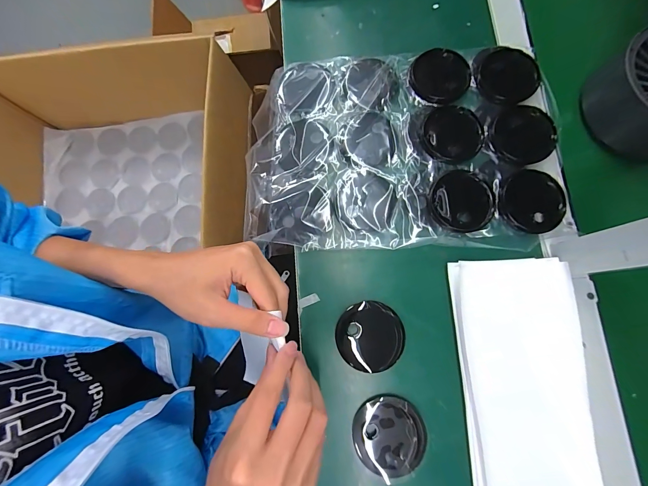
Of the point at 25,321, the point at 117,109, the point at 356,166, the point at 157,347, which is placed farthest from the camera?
the point at 117,109

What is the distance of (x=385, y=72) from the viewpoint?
409mm

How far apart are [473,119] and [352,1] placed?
0.817 feet

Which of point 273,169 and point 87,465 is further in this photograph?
point 273,169

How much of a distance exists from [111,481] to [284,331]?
0.193 meters

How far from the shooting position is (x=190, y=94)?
0.755 m

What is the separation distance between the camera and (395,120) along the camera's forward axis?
0.395 meters

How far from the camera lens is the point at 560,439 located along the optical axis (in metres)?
0.436

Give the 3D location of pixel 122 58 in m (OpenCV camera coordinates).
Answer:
(-0.430, -0.393, 0.652)

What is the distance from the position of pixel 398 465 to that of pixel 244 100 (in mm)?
723

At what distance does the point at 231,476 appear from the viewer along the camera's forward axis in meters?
0.209

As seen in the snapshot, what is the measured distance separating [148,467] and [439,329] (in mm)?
326

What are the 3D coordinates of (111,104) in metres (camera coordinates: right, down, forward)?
(-0.533, -0.347, 0.766)

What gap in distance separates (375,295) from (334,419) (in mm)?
145

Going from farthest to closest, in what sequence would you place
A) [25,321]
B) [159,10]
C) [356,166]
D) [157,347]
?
[159,10] → [356,166] → [157,347] → [25,321]

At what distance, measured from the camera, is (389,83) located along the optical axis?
0.406m

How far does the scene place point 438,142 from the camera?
388 millimetres

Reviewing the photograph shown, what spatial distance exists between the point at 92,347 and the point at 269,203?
22.5cm

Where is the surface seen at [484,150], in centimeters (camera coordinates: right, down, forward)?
(20.1, -11.6, 38.3)

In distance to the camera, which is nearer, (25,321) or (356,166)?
(25,321)

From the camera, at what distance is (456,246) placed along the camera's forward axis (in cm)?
36.1

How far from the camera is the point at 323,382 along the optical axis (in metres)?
0.347

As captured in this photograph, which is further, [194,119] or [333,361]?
[194,119]
